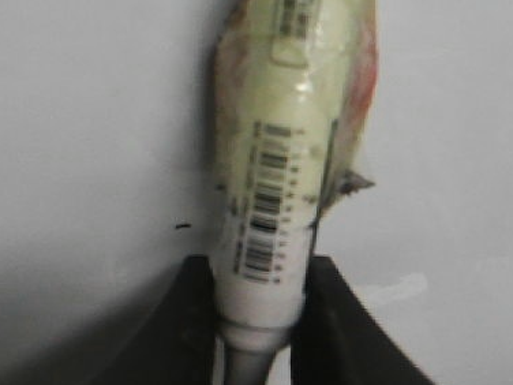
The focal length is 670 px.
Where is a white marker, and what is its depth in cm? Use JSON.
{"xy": [292, 64], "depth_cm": 9.5}
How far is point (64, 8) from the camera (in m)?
0.111
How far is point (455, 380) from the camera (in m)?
0.166
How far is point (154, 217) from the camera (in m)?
0.124
